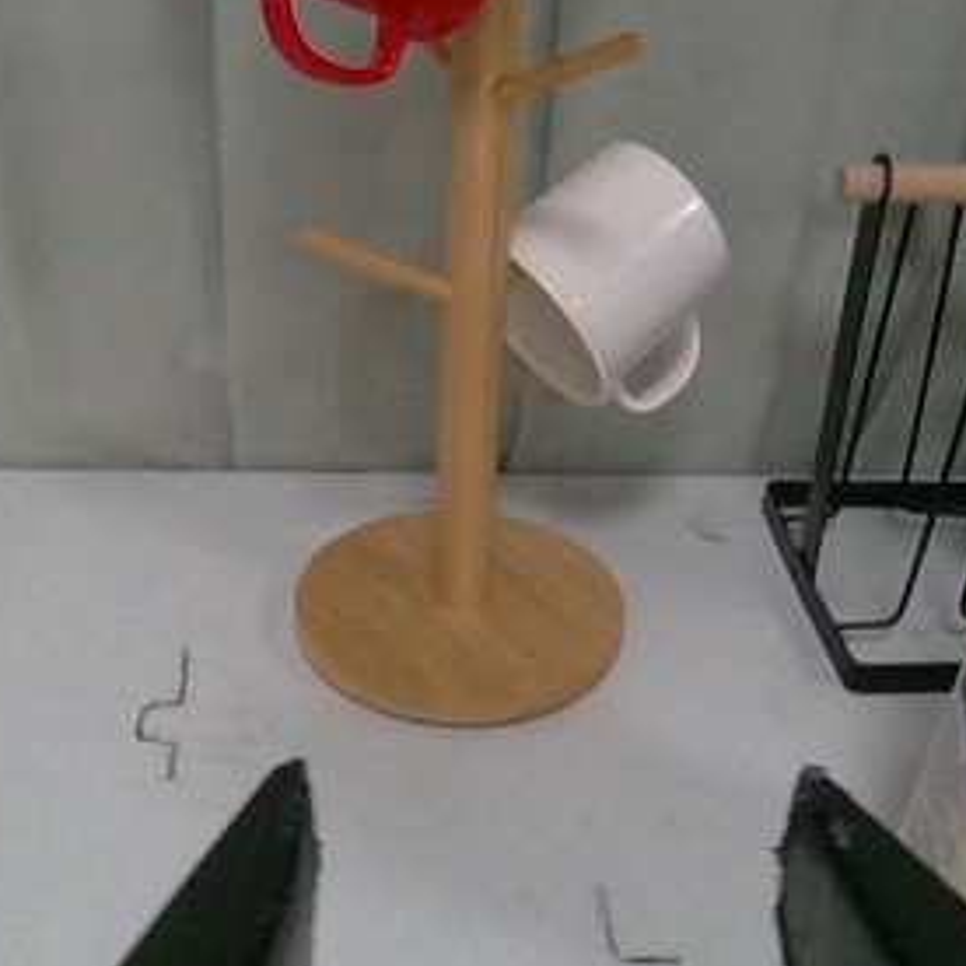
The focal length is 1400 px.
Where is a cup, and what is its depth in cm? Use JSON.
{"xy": [617, 250], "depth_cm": 46.6}
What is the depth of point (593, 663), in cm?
50.3
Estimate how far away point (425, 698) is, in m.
0.485
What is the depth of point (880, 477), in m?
0.613
